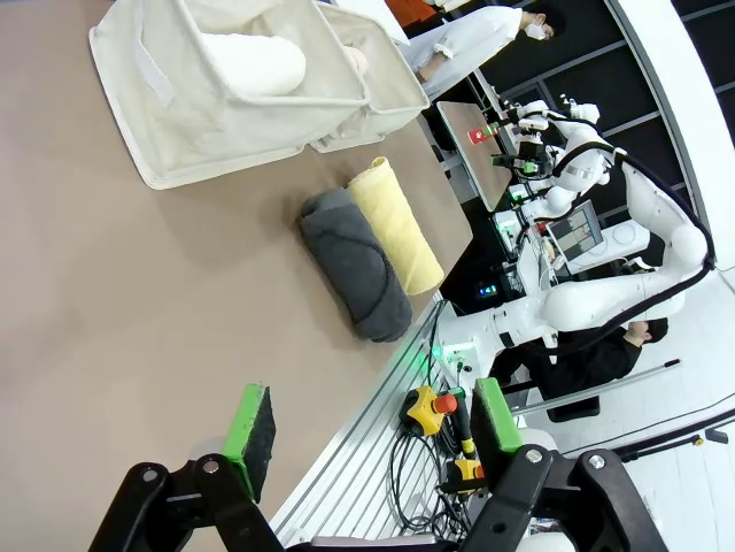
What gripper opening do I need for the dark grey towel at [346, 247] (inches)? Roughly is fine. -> 3 in
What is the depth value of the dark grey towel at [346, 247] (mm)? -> 499 mm
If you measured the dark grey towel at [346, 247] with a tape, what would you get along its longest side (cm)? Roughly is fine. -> 20 cm
